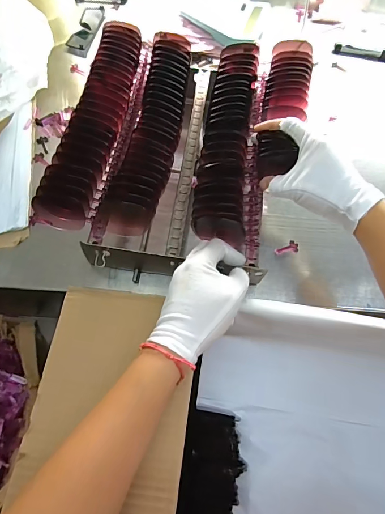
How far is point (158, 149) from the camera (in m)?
0.390
